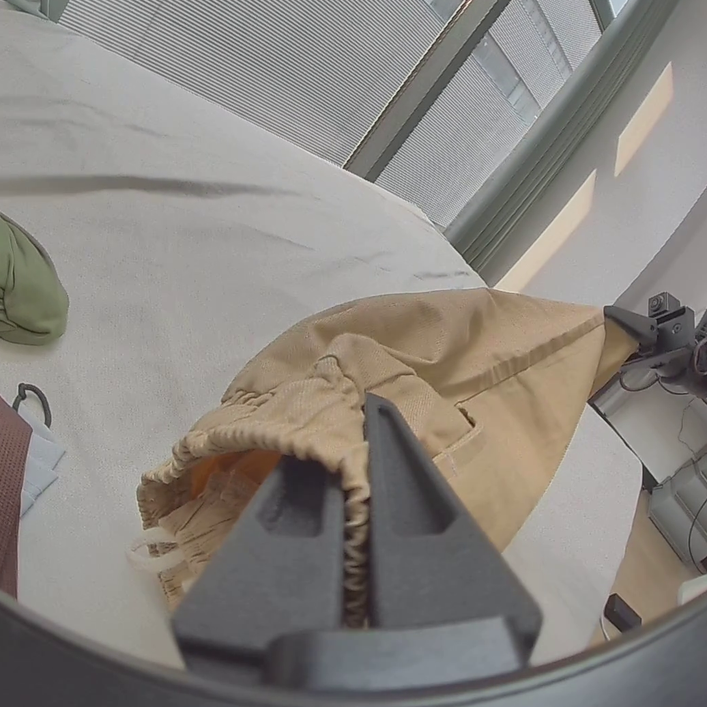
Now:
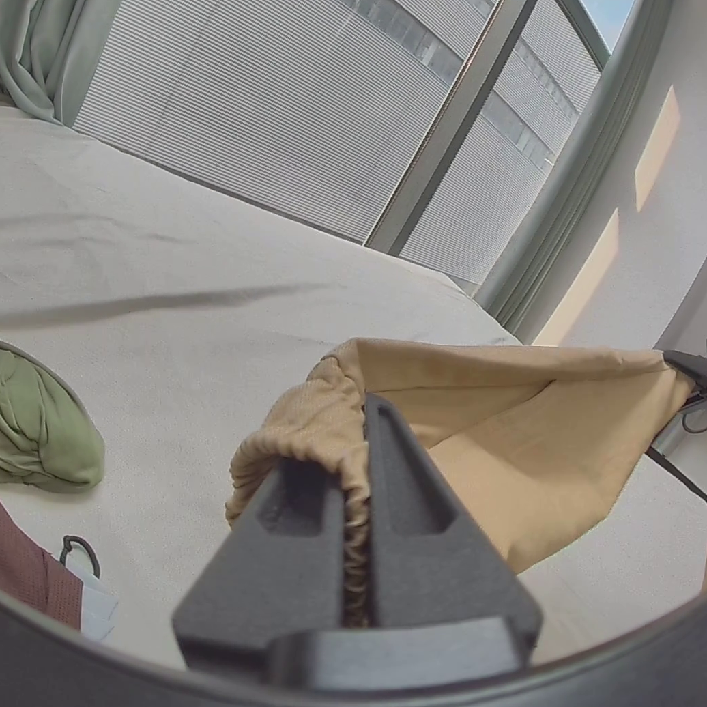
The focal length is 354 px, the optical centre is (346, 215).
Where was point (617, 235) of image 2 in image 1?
[591, 195]
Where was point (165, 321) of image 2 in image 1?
[138, 200]
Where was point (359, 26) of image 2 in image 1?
out of view
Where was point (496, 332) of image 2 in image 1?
[461, 267]
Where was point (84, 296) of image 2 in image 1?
[60, 171]
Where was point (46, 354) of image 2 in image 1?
[19, 216]
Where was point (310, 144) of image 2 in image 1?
[298, 59]
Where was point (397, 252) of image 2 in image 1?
[374, 177]
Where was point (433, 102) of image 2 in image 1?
[428, 33]
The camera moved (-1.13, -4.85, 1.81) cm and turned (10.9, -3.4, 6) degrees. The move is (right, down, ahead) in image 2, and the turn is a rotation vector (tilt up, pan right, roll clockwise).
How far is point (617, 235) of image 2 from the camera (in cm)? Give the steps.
In image 1: (591, 195)
Lens distortion: too large to triangulate
Depth by eye: about 174.5 cm
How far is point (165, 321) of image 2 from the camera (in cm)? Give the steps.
In image 1: (138, 200)
Lens distortion: too large to triangulate
Depth by eye: about 43.6 cm
